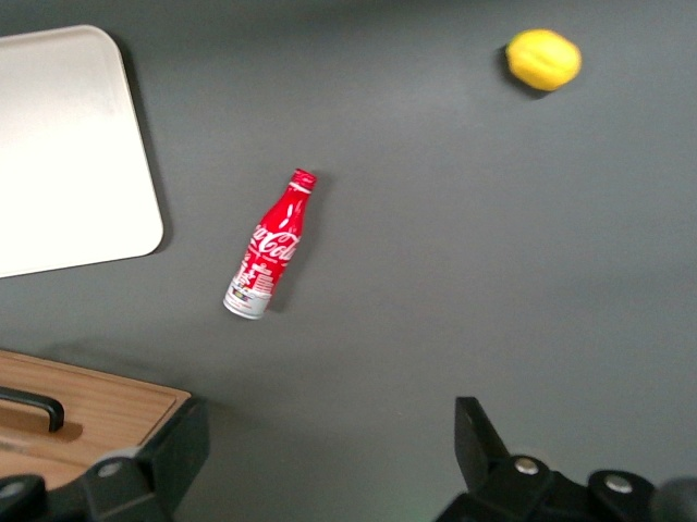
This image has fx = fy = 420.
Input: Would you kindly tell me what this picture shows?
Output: The picture shows a grey surface with a red and white Coca-Cola bottle, a yellow lemon, a pale tray-like object and part of a wooden item with a black handle, with black gripper parts along the bottom edge.
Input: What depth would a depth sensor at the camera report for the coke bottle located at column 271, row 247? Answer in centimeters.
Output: 48.3 centimetres
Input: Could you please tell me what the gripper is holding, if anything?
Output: The gripper does not appear to be holding anything.
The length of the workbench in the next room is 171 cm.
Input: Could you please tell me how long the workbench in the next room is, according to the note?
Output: According to the note, the workbench is 171 cm long.
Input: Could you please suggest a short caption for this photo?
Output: Assorted items spread out on a plain grey surface, seen from a robot's wrist.
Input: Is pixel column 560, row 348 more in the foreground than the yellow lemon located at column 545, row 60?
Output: no
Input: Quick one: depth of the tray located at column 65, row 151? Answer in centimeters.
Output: 50.4 centimetres
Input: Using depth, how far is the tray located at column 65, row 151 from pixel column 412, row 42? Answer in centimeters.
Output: 43.5 centimetres
